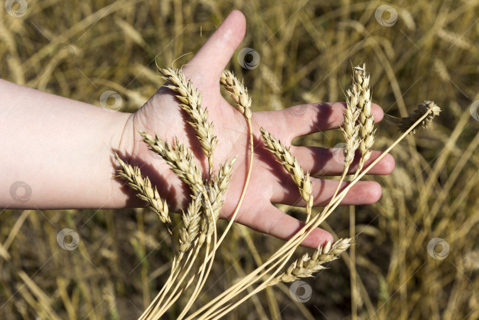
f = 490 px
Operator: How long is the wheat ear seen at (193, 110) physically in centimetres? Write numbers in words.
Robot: Seven centimetres
